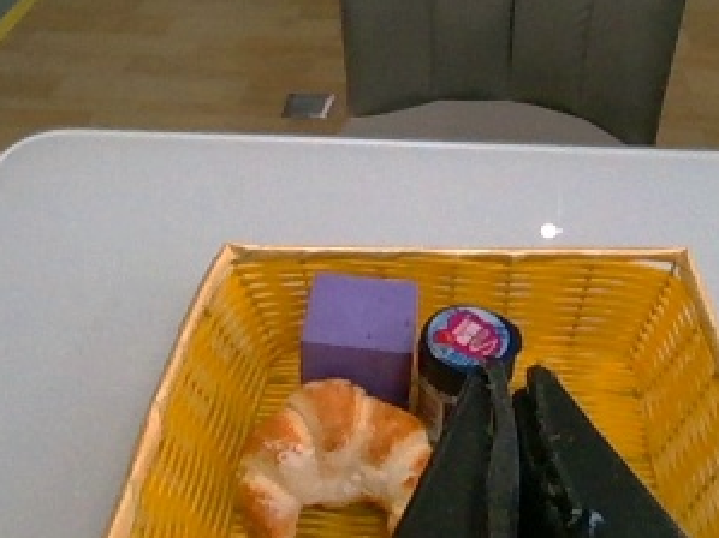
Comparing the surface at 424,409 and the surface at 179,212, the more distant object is the surface at 179,212.
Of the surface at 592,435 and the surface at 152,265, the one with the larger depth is the surface at 152,265.
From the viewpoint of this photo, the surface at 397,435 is 47.5 centimeters away.
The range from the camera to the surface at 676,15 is 103.5 centimeters.
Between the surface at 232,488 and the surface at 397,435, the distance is 9.1 centimeters.
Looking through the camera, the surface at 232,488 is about 49.7 centimeters away.
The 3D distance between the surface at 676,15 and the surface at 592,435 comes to 104.9 centimeters.
